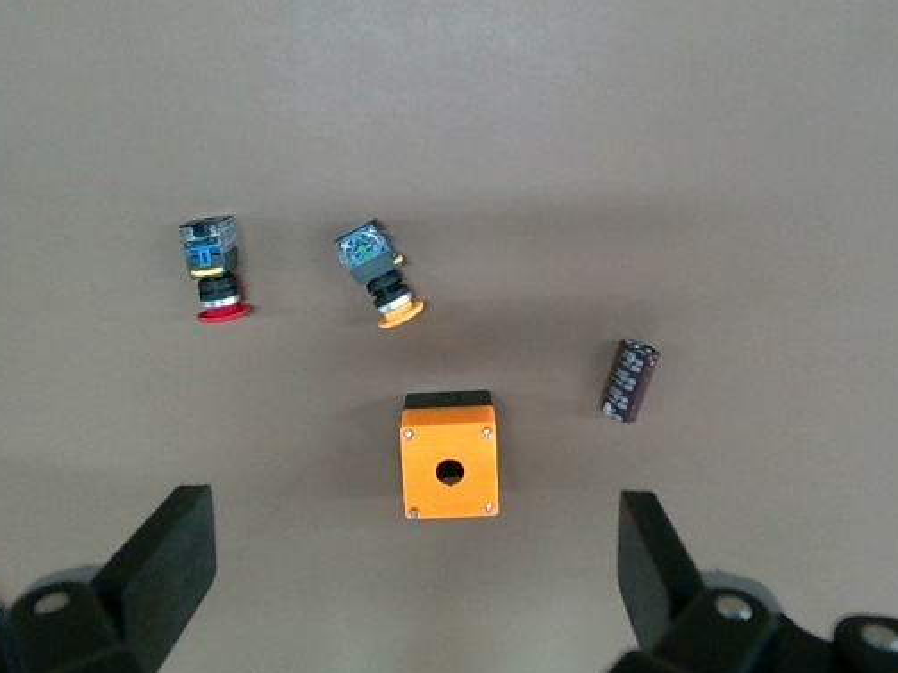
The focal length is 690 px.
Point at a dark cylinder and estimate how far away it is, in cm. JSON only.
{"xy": [632, 370], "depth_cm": 55.0}
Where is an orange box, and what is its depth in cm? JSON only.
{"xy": [450, 472], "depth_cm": 54.6}
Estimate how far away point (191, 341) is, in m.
0.560
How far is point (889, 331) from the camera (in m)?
0.574
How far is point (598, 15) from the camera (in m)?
0.512
